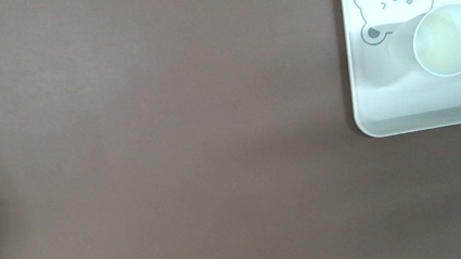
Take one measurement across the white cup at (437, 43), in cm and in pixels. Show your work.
Actual span ≈ 7.2 cm
Edge pixels: (437, 8), (437, 75)
Apparent span = 75 - 8 = 67 px
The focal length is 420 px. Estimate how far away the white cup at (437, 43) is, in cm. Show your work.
Depth = focal length × actual span / apparent span = 420 × 7.2 / 67 = 45.1 cm
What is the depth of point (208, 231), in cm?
58.6
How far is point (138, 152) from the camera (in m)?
0.570
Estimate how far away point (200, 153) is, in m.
0.566
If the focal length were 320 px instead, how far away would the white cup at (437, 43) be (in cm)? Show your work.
Depth = focal length × actual span / apparent span = 320 × 7.2 / 67 = 34.4 cm
